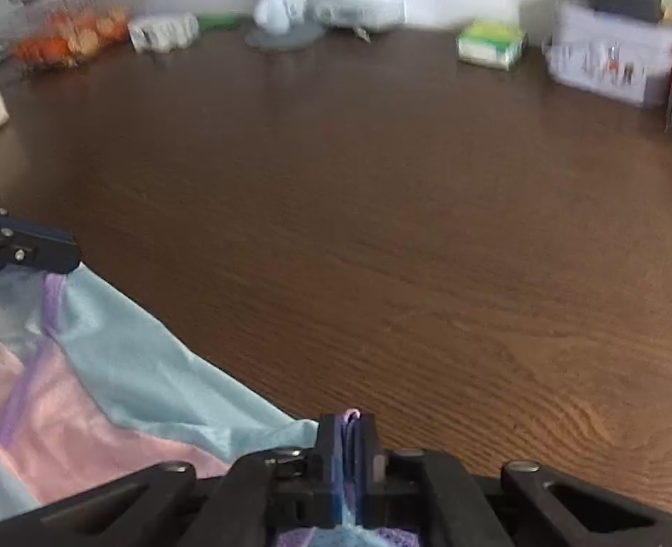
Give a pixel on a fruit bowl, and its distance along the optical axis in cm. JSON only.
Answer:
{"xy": [70, 33], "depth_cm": 59.4}

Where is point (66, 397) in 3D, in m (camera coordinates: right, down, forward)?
(-0.127, 0.056, 0.221)

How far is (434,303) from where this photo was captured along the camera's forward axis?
239mm

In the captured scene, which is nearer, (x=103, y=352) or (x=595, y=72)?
(x=103, y=352)

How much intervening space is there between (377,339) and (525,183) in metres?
0.140

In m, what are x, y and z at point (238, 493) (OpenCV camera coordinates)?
(-0.016, 0.035, 0.079)

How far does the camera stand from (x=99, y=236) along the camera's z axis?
31.1 cm

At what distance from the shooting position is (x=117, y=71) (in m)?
0.531

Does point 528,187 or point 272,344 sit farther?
point 528,187

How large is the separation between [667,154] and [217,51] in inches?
17.23

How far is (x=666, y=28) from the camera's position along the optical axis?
1.039 ft

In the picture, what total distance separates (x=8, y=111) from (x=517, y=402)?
617 mm

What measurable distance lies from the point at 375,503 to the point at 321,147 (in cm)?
28.4

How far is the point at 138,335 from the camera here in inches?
9.51

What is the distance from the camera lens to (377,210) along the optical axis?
29.2 centimetres

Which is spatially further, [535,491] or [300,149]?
[300,149]

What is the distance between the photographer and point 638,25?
0.322 metres

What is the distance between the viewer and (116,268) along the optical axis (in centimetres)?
28.6
